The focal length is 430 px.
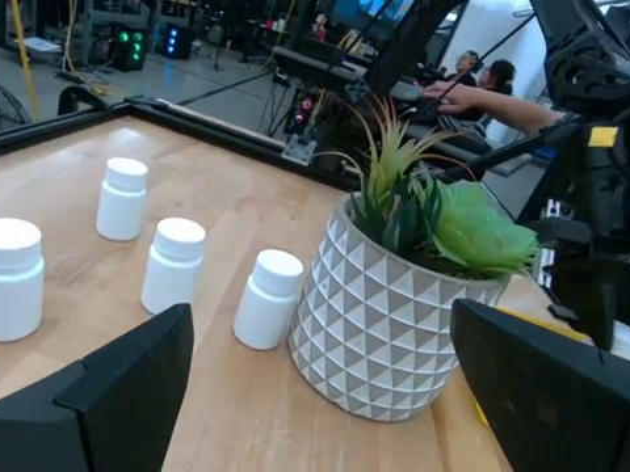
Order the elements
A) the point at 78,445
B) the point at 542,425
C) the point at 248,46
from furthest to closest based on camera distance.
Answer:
the point at 248,46
the point at 542,425
the point at 78,445

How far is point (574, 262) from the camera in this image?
381 mm

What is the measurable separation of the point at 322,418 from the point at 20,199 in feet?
1.137

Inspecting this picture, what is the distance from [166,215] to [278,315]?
21.8cm

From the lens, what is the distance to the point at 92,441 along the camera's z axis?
0.193 ft

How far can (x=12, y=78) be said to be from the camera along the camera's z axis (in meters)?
3.144

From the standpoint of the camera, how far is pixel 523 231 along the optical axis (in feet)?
0.952

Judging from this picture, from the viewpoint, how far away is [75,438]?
5.5 cm

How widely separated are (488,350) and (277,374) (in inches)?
9.64

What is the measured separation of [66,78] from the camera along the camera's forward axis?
3.558 meters

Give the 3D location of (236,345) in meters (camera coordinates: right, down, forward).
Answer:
(-0.061, 0.085, 0.326)

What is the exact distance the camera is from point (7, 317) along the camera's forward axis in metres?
0.244

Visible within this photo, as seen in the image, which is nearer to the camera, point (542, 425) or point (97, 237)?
point (542, 425)

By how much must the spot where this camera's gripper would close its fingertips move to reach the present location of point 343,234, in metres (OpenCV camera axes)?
(0.017, -0.021, 0.174)

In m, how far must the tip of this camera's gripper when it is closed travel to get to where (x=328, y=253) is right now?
0.188

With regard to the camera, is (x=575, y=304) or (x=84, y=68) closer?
(x=575, y=304)

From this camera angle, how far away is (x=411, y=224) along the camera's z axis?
260 mm

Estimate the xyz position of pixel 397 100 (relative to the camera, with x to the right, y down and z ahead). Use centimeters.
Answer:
(23.6, -39.6, 126.3)

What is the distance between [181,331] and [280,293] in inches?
8.42

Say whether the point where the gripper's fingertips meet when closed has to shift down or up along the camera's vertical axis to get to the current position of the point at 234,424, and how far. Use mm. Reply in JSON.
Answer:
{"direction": "down", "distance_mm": 99}

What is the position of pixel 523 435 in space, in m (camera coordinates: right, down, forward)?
(0.039, 0.038, 0.083)

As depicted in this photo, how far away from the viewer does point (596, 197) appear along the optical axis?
381 mm

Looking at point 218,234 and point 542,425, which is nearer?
point 542,425

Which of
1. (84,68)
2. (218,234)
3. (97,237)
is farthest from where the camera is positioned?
(84,68)

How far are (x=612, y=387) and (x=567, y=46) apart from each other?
0.455 m

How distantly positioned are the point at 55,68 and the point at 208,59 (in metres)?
1.753

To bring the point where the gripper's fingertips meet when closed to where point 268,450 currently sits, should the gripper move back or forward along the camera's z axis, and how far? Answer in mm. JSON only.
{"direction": "forward", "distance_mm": 146}
